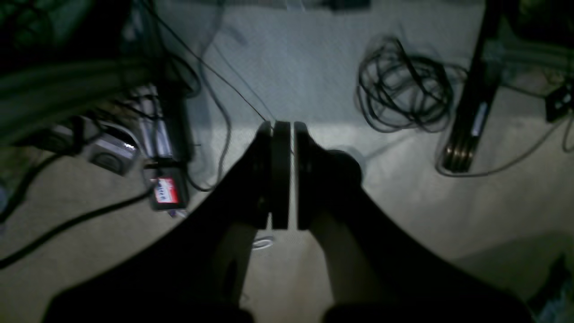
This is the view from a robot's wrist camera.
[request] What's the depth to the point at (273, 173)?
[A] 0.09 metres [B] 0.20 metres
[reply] A
